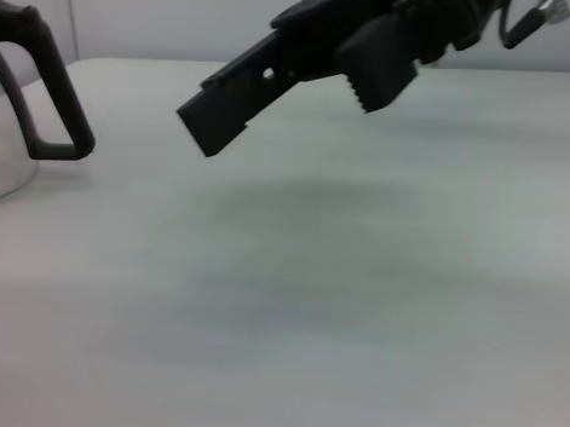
Depth check: which is nearer the camera, the point at (298,244) or the point at (560,68)? Use a full sentence.
In the depth comparison of the point at (298,244) and the point at (560,68), the closer one is the point at (298,244).
Relative to the camera, is the point at (67,371) farther off than the point at (62,16)? Write 1 for yes and 0 for no.
0
How far is the point at (298,244) away from the point at (44,192)? Use a full sentence.
The actual distance between the point at (298,244) and the point at (44,192) is close to 0.176 meters.
Let me know the depth of the point at (44,192). Use a full sentence.
The depth at the point at (44,192) is 0.463 meters.
Is the point at (228,375) less than 0.43 meters away from where the picture was taken? Write 1 for yes and 0 for no.
1
